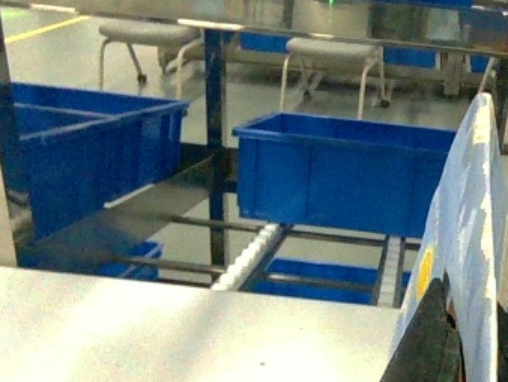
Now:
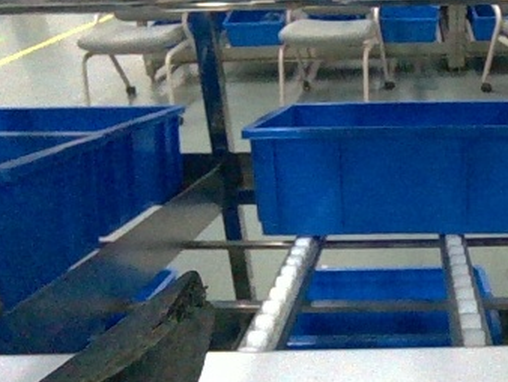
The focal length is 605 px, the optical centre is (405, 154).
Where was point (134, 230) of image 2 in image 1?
[132, 201]
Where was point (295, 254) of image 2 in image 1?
[262, 235]
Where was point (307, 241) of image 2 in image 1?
[274, 226]
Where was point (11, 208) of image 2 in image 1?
[44, 167]
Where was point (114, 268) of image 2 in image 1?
[112, 228]
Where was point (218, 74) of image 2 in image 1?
[222, 78]
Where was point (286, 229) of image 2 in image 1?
[259, 215]
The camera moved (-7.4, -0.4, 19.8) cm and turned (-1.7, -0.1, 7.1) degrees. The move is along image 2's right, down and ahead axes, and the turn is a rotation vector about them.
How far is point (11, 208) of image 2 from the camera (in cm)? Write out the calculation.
In image 1: (44, 167)
Lens distortion: small
Without the rotation = (44, 167) rotated by (1.7, 0.1, -7.1) degrees = (49, 193)
Disparity in x = 49 - 11 = 38 px
Pixels from centre = 49 - 405 = -356 px
Depth = (focal length · move right - pixels from centre · move ahead) / disparity = (605 · (-7.4) - (-356) · 19.8) / 38 = (-4477 - (-7048.8)) / 38 = 2571.8 / 38 = 67.7 cm
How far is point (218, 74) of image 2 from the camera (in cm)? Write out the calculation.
In image 1: (222, 78)
Lens distortion: small
Without the rotation = (222, 78) rotated by (1.7, 0.1, -7.1) degrees = (213, 83)
Disparity in y = 83 - 74 = 9 px, too small to triangulate
Depth ≈ 117.1 cm
